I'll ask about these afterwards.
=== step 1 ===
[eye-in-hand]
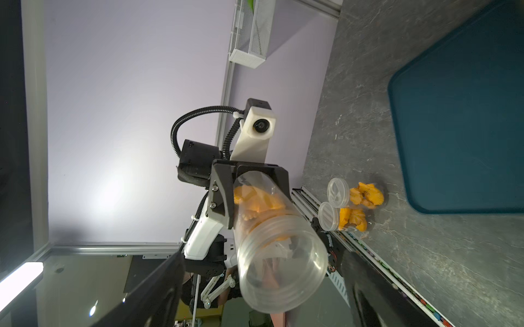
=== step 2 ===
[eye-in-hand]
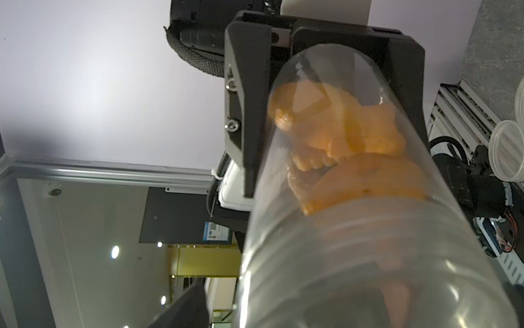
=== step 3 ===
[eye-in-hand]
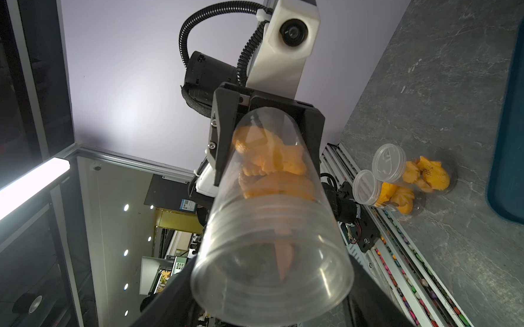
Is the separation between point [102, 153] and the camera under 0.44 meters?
no
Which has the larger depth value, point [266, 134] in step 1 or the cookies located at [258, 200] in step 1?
point [266, 134] in step 1
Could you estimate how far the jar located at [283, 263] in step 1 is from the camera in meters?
0.125 meters
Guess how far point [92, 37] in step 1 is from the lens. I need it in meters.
0.579 meters
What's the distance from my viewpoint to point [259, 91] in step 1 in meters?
0.720 meters
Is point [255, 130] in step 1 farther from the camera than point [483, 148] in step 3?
no
